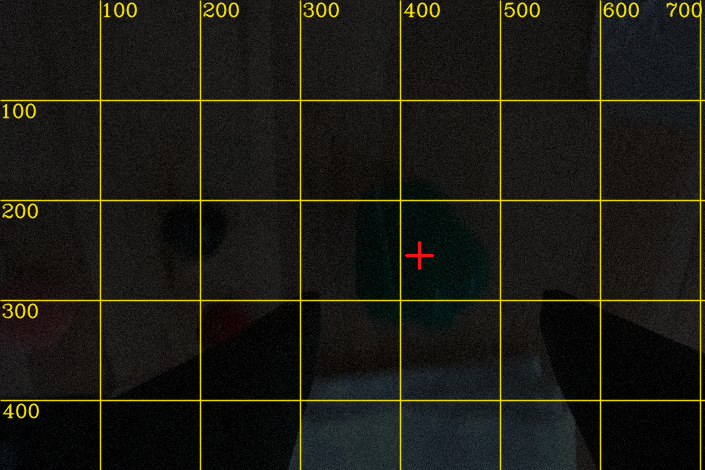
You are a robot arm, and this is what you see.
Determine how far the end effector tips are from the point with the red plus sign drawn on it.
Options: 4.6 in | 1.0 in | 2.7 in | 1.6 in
1.6 in
